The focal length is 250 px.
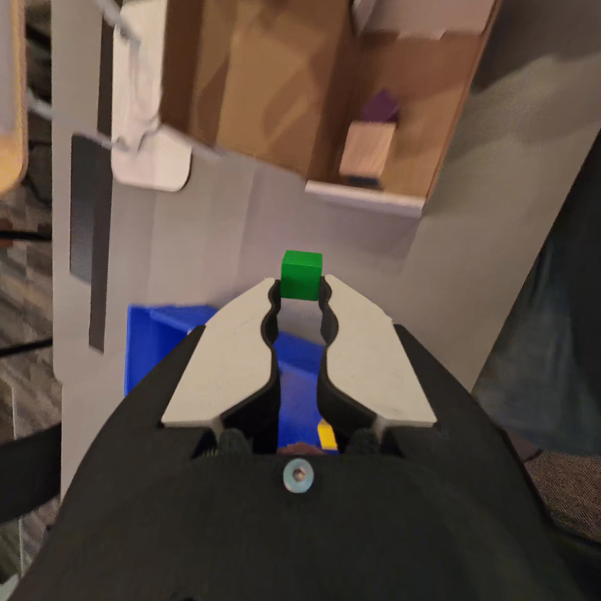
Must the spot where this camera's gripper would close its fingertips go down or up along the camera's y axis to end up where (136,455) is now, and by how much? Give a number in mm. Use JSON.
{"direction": "down", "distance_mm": 45}

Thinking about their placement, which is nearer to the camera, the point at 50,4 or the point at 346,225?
the point at 346,225

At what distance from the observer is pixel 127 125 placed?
37.6 centimetres

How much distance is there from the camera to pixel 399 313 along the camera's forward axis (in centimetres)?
26.6

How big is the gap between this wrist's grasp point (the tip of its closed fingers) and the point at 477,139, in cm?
21.6

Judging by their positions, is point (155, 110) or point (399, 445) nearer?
point (399, 445)

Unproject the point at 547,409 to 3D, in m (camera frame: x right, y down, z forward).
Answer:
(0.229, 0.101, 0.234)

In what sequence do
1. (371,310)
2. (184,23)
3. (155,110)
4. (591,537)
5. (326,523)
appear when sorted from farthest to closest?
(591,537)
(155,110)
(184,23)
(371,310)
(326,523)

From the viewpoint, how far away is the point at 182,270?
0.383 meters

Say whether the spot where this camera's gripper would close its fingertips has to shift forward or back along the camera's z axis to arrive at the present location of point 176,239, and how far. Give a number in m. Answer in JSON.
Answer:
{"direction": "forward", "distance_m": 0.236}

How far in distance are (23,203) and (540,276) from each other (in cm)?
283.3

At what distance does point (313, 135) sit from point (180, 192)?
23.2 cm

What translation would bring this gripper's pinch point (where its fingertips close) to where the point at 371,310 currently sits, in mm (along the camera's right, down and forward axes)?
(28, 15, -42)

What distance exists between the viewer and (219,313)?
99 millimetres

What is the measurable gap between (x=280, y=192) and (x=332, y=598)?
0.317 metres

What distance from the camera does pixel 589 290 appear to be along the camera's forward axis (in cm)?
20.2

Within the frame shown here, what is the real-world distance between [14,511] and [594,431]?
1497 mm

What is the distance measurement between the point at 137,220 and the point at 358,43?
376 mm

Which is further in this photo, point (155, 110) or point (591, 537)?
point (591, 537)

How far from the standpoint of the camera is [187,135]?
0.197m

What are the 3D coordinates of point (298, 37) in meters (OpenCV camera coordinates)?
(-0.001, -0.205, 0.197)

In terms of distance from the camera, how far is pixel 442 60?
8.70 inches

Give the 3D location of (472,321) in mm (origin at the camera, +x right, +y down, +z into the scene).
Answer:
(164, 20, 240)

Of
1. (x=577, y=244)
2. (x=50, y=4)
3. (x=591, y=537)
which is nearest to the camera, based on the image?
(x=577, y=244)

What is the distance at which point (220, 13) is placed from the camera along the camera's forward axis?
0.600ft

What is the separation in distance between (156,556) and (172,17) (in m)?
0.260

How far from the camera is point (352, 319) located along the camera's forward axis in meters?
0.096
